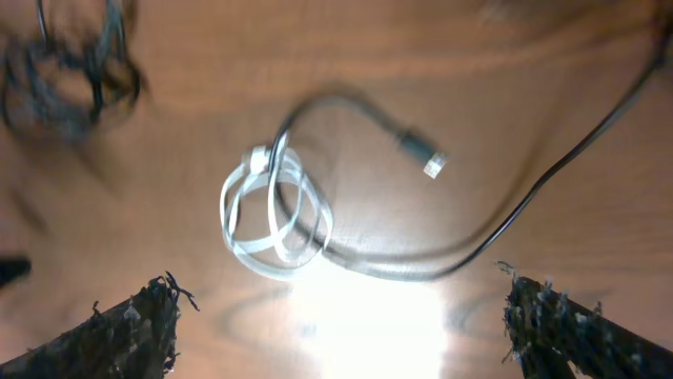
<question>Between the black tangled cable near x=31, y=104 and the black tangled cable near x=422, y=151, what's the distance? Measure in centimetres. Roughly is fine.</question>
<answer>Approximately 40 cm</answer>
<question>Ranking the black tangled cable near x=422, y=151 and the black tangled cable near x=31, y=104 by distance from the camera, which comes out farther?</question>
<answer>The black tangled cable near x=31, y=104</answer>
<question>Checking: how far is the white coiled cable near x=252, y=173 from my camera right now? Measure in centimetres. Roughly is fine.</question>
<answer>Approximately 32 cm</answer>
